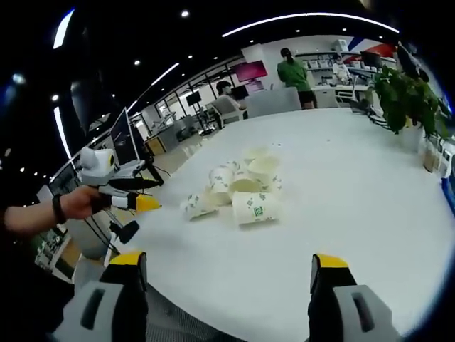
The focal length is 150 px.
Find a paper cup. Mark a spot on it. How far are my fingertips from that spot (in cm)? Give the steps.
Where the fingertips would meet: at (240, 244), depth: about 12.8 cm
Paper cup: at (253, 206), depth: about 27.3 cm
Forward = object depth - fingertip depth = 27.3 - 12.8 = 14.5 cm
Right of the fingertips: about 3.6 cm
Down from the fingertips: about -1.2 cm
Total distance = sqrt(forward^2 + right^2 + down^2) = sqrt(14.5^2 + 3.6^2 + (-1.2)^2) = 15.0 cm
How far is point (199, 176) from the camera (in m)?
0.59
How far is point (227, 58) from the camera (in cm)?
384.8
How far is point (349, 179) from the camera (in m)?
0.28
